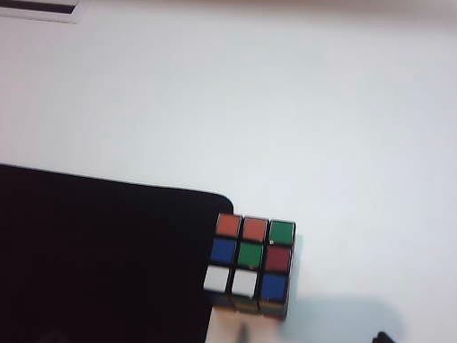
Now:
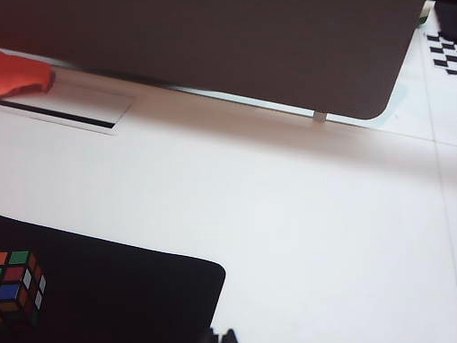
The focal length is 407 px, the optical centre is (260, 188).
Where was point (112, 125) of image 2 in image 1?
[71, 8]
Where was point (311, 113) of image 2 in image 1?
out of view
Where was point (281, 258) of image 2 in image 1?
[306, 174]
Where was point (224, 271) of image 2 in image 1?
[230, 202]
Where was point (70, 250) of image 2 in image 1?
[35, 190]
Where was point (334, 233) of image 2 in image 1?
[378, 131]
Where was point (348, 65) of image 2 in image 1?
out of view
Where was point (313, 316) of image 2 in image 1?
[353, 253]
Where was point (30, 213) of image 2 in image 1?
out of view
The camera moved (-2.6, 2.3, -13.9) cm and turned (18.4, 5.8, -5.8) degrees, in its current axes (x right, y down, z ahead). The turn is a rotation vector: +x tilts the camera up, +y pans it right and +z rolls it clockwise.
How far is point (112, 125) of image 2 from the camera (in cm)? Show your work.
In image 1: (71, 8)
Lens distortion: small
Without the rotation = (71, 8) rotated by (-18.4, -5.8, 5.8) degrees = (51, 125)
Disparity in x = 51 - 112 = -61 px
Pixels from centre = 51 - 260 = -209 px
Depth = (focal length * move right - pixels from centre * move ahead) / disparity = (407 * (-2.6) - (-209) * (-13.9)) / (-61) = (-1058.2 - 2905.1) / (-61) = -3963.3 / (-61) = 65.0 cm
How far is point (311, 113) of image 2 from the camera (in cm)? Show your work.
In image 1: out of view, so can't triangulate
Estimated depth: about 72.9 cm
